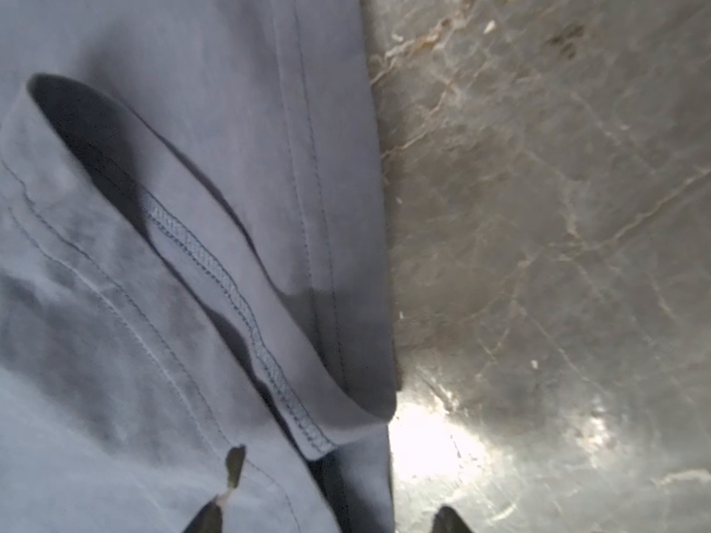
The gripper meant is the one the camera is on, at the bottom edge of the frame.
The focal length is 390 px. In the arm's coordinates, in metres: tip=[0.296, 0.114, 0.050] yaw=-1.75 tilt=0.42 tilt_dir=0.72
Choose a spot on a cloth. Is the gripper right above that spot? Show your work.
Cloth: at (91, 298)
Spot straight below the gripper: (366, 439)
Gap right in the picture ≈ -0.080 m
Gap up in the picture ≈ 0.043 m
Picture right, in the arm's axes = (cos(yaw), sin(yaw)) = (cos(-1.75), sin(-1.75)) = (-0.178, -0.984)
Picture up, in the arm's axes = (-sin(yaw), cos(yaw)) = (0.984, -0.178)
Move = gap right * picture right + gap up * picture up = -0.080 * (-0.178, -0.984) + 0.043 * (0.984, -0.178) = (0.057, 0.071) m
New position = tip + move = (0.296, 0.114) + (0.057, 0.071) = (0.353, 0.185) m
Length of the move = sqrt(0.057^2 + 0.071^2) = 0.091 m
Lined up (within 0.02 m)? 0.091 >= 0.02, so no
